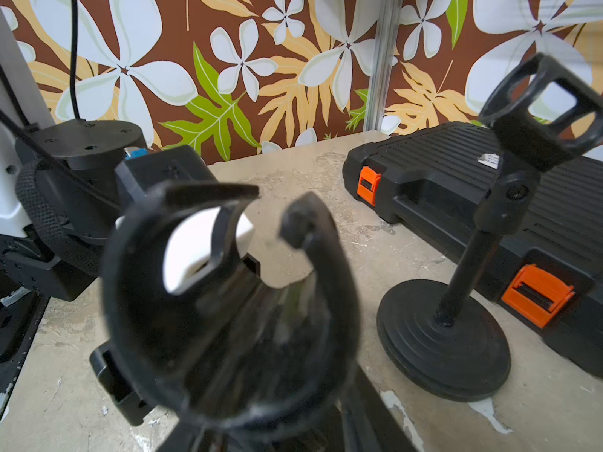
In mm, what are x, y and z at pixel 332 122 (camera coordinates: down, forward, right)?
(-273, 726, 87)

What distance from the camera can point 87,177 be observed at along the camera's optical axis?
13.4 cm

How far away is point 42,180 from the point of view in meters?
0.13

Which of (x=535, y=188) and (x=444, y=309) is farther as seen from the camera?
(x=444, y=309)

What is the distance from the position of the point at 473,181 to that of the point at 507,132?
0.22m

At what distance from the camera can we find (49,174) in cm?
13.2

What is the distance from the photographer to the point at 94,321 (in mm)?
270

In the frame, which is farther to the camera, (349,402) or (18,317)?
(18,317)

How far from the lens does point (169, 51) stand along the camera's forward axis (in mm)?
478

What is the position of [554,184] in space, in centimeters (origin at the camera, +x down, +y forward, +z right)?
(-4.7, 33.0, 30.5)

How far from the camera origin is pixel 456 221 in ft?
1.09

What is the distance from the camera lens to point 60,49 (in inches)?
16.02

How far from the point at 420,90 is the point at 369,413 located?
0.71 m

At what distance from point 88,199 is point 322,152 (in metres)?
0.53

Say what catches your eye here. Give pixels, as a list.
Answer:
- mic clip (331, 312)

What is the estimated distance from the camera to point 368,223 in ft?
1.31

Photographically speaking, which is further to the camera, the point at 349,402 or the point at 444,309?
the point at 444,309

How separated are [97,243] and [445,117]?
66.7 centimetres
